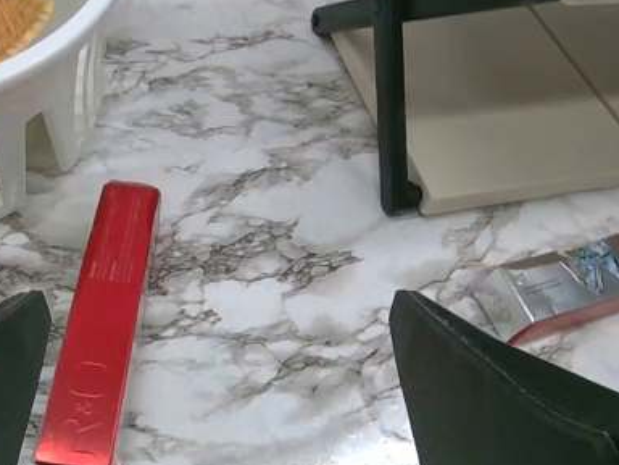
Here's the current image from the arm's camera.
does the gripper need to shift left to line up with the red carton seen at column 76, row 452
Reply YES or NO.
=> YES
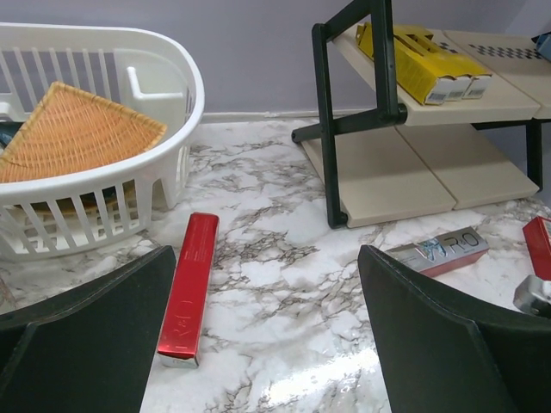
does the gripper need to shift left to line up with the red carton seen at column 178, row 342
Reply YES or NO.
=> YES
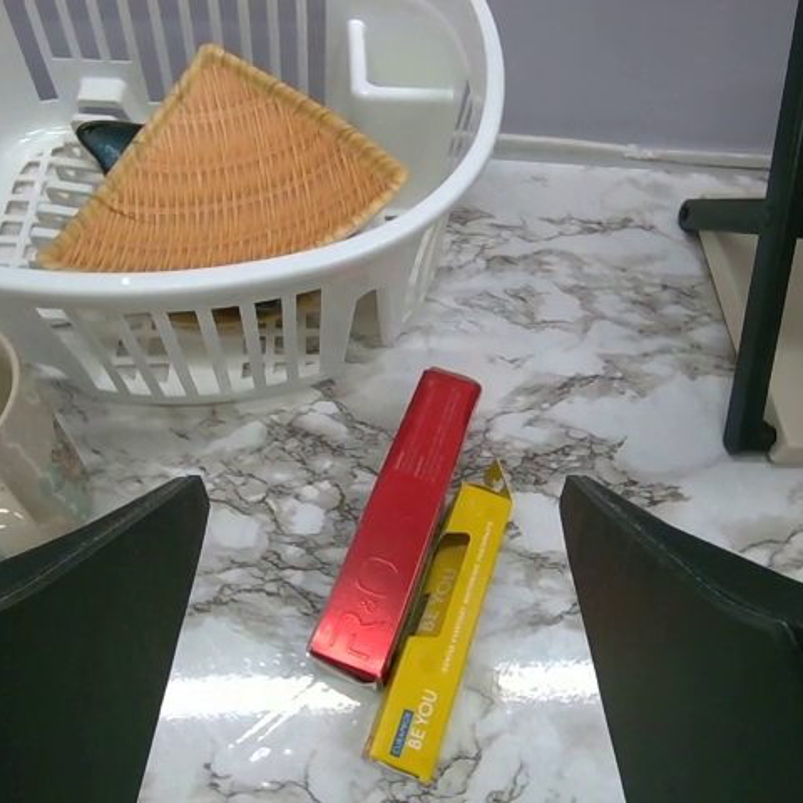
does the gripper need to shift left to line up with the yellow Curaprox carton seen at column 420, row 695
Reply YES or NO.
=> NO
